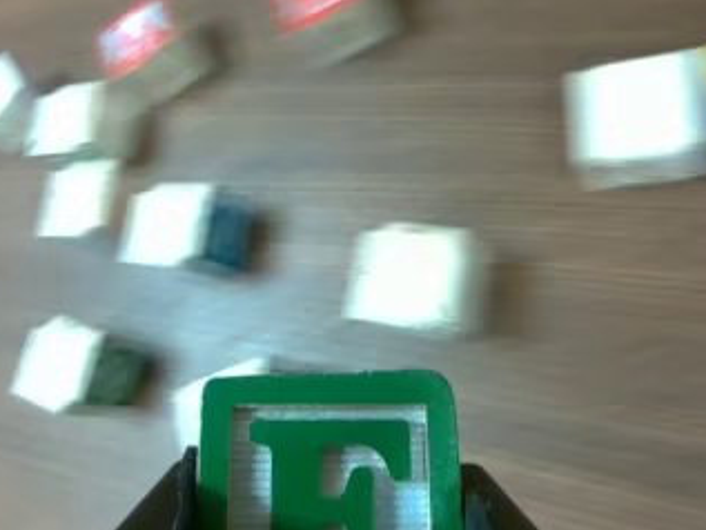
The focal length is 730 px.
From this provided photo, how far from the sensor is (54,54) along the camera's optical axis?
1.260ft

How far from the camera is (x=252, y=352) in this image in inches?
11.34

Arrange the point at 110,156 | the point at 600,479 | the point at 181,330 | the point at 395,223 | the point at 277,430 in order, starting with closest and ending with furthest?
the point at 277,430 < the point at 600,479 < the point at 395,223 < the point at 181,330 < the point at 110,156

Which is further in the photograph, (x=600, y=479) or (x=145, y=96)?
(x=145, y=96)

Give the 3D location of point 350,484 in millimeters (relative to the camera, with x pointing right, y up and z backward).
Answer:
(0, -25, -85)

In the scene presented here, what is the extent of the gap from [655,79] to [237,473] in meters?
0.18

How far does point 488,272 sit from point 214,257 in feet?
0.35

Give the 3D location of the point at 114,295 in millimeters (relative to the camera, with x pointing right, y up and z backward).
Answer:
(-109, -13, -326)

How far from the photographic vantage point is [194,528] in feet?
0.27

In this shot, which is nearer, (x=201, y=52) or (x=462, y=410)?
(x=462, y=410)

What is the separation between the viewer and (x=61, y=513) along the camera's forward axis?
12.32 inches

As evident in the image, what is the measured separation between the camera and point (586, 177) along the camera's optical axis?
0.804ft

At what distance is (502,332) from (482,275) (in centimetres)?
2.1

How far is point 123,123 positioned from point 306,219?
4.30 inches

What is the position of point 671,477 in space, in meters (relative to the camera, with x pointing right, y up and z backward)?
(0.093, -0.062, -0.216)

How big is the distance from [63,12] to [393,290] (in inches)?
10.79

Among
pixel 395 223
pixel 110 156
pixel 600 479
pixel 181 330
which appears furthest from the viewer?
pixel 110 156

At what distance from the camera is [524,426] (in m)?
0.24

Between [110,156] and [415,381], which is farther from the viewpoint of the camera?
[110,156]

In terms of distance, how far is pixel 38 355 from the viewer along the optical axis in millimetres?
296

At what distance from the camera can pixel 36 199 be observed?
36.4 cm

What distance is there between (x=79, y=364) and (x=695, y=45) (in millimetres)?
253

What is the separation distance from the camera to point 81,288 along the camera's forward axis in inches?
13.25
